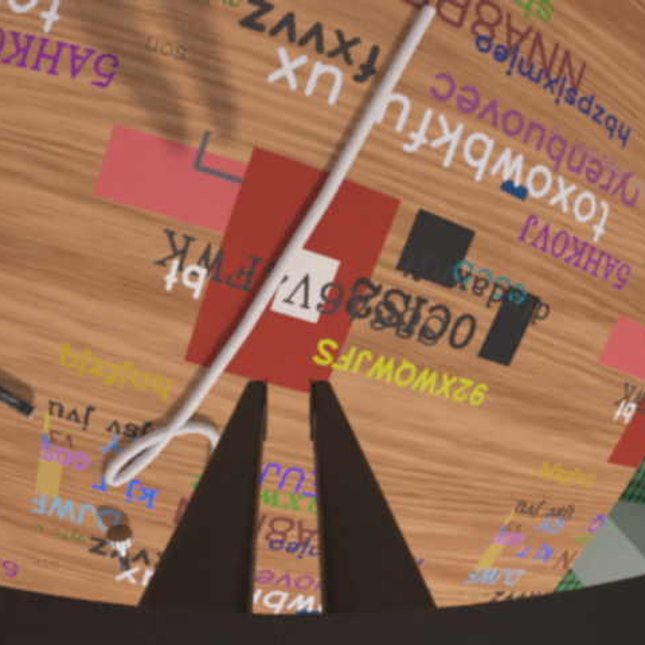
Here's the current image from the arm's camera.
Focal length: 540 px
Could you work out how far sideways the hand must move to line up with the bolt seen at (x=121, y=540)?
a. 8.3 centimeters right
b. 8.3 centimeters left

b

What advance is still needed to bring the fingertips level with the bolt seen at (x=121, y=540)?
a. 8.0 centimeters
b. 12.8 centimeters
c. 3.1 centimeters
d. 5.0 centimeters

c

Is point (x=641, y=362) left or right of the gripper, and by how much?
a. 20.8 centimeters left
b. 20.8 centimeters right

b

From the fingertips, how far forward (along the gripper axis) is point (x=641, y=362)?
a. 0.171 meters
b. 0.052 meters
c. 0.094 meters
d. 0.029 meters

c

